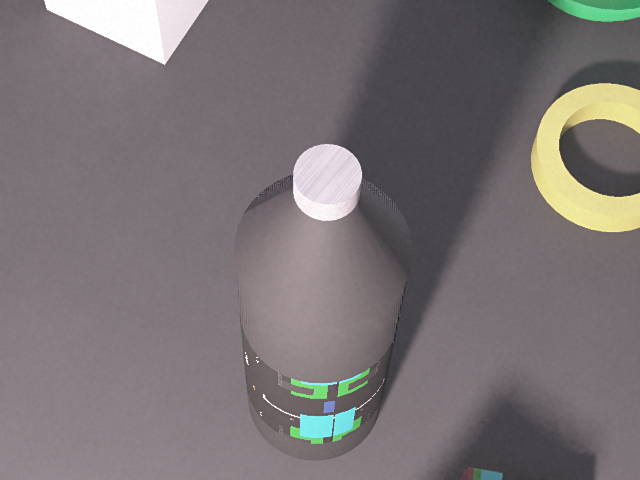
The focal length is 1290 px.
What's the distance to the bottle at (320, 303) from the camera position (cm)? 60.4
Can you tell if the surface at (39, 80) is more than 190 centimeters away from the camera? True or false? false
Give me the depth of the surface at (337, 409). (in cm) 73.1
